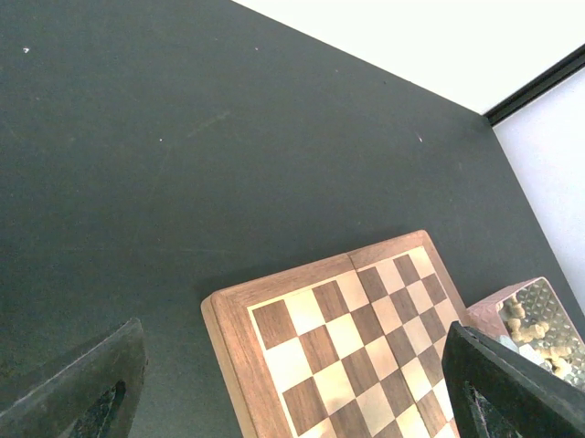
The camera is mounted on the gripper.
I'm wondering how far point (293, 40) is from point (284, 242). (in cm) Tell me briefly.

Looks like 33.0 centimeters.

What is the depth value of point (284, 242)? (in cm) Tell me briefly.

About 34.3 centimeters from the camera.

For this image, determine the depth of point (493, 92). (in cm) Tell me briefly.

Estimated at 77.5 centimeters.

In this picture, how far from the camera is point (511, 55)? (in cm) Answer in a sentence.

I'd estimate 68.5 centimeters.

